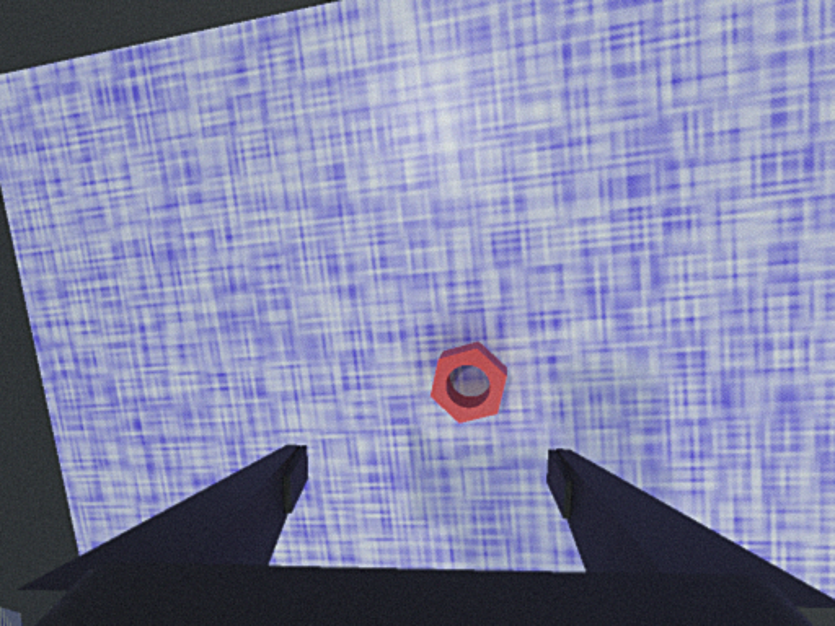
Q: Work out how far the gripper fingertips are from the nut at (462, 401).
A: about 3.5 in
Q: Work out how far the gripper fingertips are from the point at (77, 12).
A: about 11.3 in
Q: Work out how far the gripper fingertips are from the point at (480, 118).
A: about 6.1 in
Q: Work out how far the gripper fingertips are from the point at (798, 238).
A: about 7.3 in
